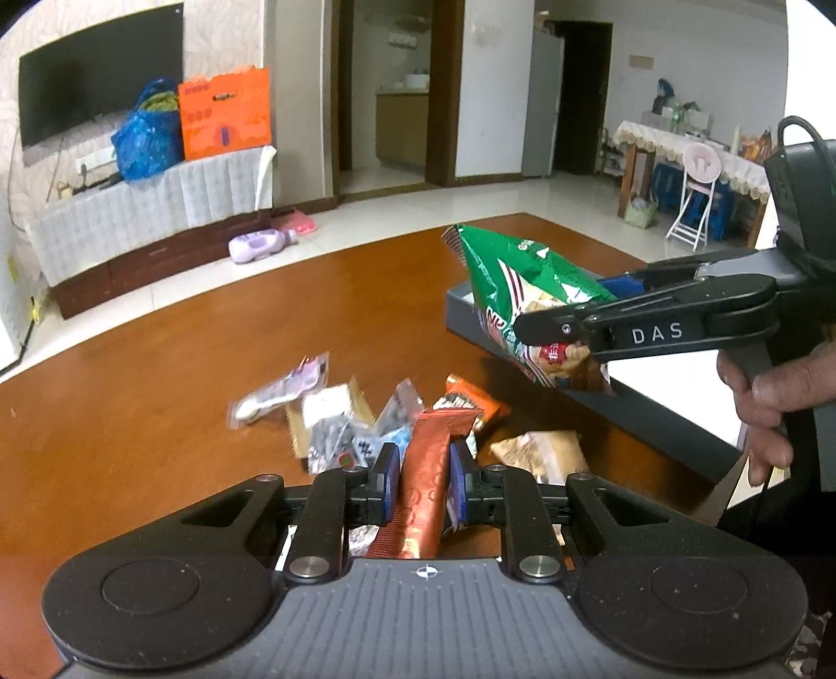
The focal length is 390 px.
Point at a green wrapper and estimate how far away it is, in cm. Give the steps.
Pixel: (518, 277)
Edges: (495, 342), (563, 257)
Span in the image = √((563 - 495)² + (342 - 257)²) = 109 px
Real span ≈ 6.7 cm
Depth = focal length × real span / span in the image = 390 × 6.7 / 109 = 24.0 cm
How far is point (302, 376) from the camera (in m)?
0.27
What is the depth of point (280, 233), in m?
1.66
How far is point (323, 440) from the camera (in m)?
0.24
